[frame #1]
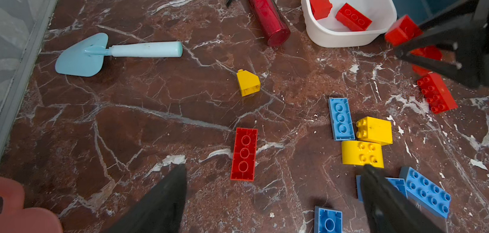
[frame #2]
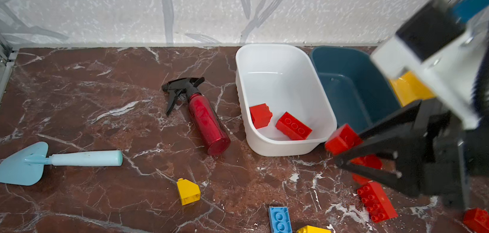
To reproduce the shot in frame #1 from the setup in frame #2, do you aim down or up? down
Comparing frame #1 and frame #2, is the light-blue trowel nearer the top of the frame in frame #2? no
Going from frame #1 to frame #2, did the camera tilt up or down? up
